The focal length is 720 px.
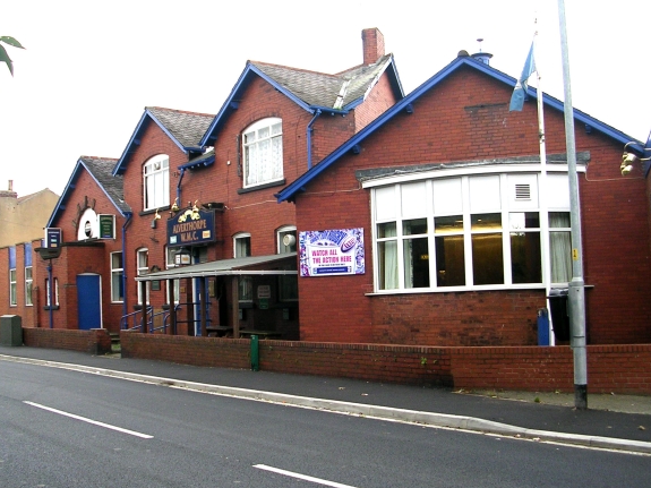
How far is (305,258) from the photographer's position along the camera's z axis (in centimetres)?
1737

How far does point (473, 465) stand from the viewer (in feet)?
26.3

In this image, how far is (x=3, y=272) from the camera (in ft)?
134

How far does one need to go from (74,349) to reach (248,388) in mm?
13792

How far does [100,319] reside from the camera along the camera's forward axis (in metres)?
32.2

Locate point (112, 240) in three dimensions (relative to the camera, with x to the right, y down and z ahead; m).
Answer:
(-9.30, -0.15, 31.22)

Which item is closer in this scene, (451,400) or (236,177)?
(451,400)

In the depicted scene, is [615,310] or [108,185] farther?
[108,185]

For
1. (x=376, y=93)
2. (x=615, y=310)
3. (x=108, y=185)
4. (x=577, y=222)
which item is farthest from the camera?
(x=108, y=185)

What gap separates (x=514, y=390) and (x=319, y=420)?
12.5 feet

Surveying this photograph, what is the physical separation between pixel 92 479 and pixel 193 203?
1835cm

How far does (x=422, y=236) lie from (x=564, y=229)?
2.96 metres

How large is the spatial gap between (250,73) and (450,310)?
11247mm

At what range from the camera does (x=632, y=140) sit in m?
14.7

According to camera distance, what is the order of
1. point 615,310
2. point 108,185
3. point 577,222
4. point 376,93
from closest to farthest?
point 577,222, point 615,310, point 376,93, point 108,185

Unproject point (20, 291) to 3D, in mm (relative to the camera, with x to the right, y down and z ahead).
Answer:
(-16240, 2535, 38015)

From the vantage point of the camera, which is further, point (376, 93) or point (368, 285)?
point (376, 93)

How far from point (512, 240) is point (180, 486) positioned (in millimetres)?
9863

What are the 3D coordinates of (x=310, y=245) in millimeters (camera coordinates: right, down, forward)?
(-354, 27, 17216)

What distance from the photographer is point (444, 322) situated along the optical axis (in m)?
15.4

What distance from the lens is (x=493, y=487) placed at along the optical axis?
7101 mm

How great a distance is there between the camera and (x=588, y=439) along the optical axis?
9120mm

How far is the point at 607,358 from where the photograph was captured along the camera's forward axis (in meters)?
12.3
